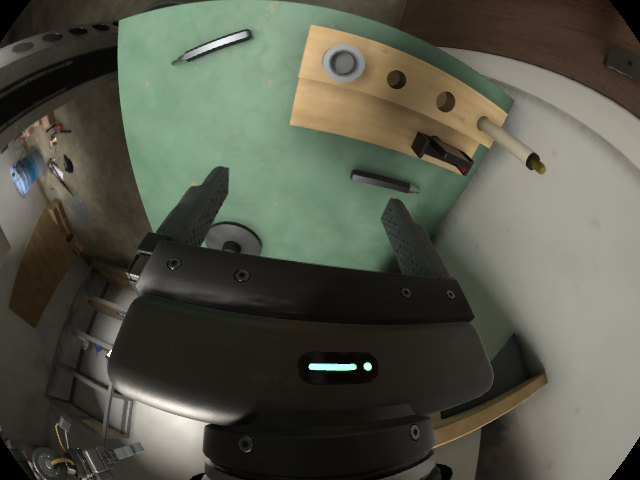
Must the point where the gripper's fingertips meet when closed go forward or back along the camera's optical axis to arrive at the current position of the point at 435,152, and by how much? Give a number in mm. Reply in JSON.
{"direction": "forward", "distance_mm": 111}

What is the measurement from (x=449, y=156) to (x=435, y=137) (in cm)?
6.4

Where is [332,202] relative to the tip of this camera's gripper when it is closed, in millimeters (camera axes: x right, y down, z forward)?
(27, -31, 223)

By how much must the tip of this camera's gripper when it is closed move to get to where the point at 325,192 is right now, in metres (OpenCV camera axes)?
(0.015, -0.045, 0.208)

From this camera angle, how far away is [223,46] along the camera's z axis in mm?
178

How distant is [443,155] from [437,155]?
4.9 cm

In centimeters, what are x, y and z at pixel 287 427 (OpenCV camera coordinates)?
(-0.6, 3.4, 3.1)

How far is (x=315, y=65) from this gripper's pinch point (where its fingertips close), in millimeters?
157

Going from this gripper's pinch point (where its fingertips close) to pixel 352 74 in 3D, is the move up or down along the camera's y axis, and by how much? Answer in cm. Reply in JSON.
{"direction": "up", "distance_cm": 9.6}

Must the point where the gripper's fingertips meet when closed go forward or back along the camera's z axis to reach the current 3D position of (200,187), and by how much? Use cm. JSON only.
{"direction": "back", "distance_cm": 4.2}

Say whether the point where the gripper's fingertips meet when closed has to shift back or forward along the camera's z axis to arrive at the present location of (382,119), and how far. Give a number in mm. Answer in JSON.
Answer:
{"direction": "forward", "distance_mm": 107}

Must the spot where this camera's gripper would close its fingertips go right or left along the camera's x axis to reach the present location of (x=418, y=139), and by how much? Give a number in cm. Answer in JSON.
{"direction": "right", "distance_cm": 13.0}

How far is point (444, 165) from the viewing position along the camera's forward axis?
11.88 inches

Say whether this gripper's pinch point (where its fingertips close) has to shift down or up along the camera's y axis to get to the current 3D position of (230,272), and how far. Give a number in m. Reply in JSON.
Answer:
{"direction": "down", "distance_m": 0.040}

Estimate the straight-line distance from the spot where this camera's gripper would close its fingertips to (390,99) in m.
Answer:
0.169

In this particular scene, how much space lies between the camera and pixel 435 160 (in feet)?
0.973

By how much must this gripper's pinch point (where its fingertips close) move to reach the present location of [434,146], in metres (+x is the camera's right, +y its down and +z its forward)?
(0.148, -0.084, 0.089)

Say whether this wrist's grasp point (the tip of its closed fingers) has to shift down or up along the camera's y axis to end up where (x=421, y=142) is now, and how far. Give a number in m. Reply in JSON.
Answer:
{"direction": "up", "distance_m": 0.087}

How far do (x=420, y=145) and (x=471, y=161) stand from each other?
0.080m

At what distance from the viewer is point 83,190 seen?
43.92 inches
